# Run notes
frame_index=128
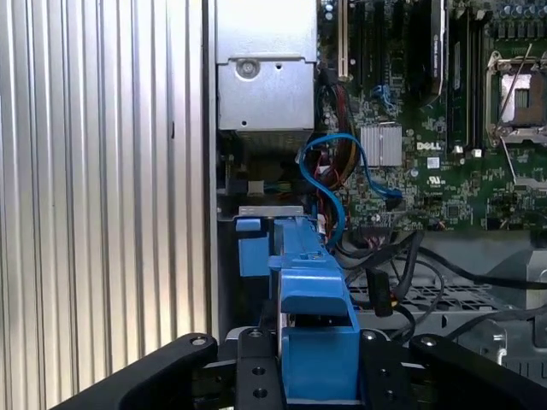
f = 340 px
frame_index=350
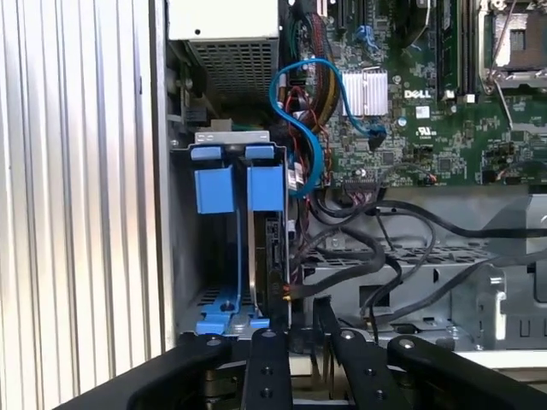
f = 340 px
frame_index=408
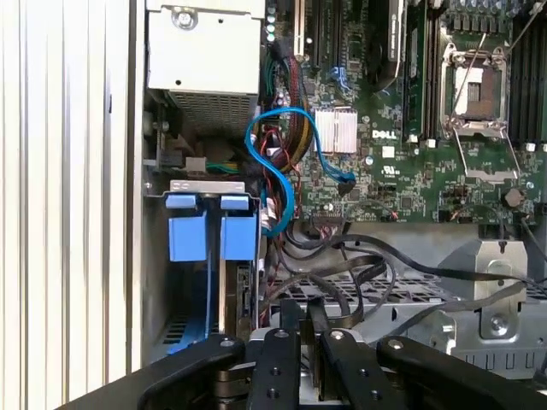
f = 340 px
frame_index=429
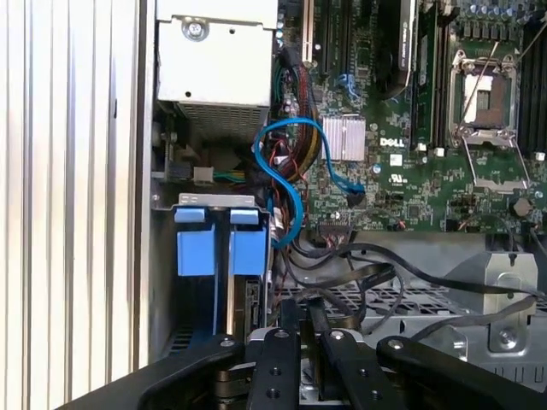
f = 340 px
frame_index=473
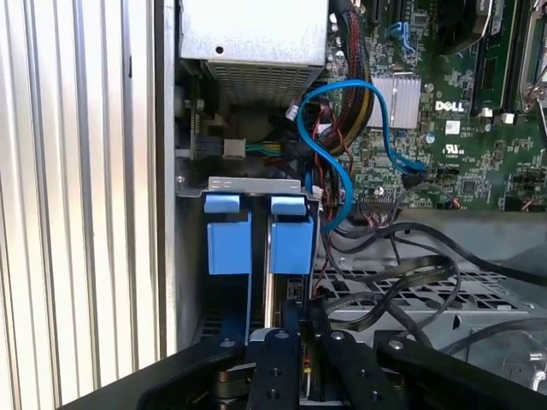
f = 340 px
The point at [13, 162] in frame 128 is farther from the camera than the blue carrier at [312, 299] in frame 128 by 28 cm.
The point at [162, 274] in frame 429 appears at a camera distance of 23 cm.
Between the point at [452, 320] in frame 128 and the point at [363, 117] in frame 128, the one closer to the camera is the point at [452, 320] in frame 128.
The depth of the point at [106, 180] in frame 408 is 34 cm.
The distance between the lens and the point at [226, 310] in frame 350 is 23 cm.
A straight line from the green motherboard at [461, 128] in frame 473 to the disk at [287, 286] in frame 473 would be 23 cm long.
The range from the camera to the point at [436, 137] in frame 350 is 34 cm.
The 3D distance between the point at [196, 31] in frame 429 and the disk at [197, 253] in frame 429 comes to 12 cm.
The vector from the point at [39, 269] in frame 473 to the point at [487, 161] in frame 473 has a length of 43 cm.
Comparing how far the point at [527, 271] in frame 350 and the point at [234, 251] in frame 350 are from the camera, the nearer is the point at [527, 271] in frame 350.
